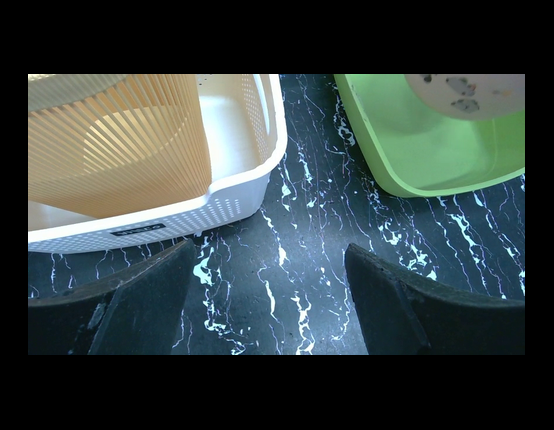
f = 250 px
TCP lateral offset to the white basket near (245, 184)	2.4 cm to the left
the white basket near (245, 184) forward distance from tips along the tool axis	9.3 cm
